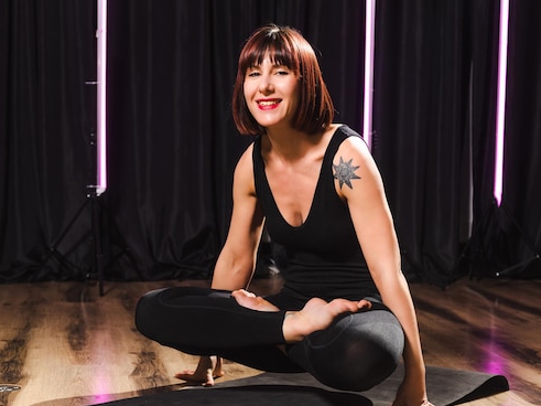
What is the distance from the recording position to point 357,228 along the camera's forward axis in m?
2.33

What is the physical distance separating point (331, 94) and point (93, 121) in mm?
1190

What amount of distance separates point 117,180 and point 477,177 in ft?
6.17

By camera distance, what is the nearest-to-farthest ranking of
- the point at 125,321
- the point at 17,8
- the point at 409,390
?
the point at 409,390 → the point at 125,321 → the point at 17,8

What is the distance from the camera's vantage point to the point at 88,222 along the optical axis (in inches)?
189

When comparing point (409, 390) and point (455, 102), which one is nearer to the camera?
point (409, 390)

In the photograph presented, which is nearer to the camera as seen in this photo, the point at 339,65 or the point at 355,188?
the point at 355,188

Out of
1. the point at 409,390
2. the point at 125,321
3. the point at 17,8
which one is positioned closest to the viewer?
the point at 409,390

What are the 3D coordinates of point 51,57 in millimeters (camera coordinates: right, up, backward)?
(-1052, 695, -4713)

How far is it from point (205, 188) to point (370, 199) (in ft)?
8.75

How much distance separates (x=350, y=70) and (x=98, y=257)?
1.60 meters

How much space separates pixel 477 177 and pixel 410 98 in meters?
0.57

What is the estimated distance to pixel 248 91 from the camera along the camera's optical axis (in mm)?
2407

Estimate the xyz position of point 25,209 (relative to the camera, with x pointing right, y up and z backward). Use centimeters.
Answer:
(-119, -3, -476)

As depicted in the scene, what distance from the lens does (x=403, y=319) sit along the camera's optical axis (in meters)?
2.29

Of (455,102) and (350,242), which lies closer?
(350,242)

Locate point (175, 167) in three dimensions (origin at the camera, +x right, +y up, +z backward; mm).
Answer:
(-473, 179, -4896)

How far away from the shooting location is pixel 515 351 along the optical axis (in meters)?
3.30

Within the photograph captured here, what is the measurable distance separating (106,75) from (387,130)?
1449mm

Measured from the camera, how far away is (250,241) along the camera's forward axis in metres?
2.67

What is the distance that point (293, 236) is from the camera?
248 centimetres

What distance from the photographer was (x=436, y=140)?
505 cm

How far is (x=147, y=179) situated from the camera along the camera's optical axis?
4.87 meters
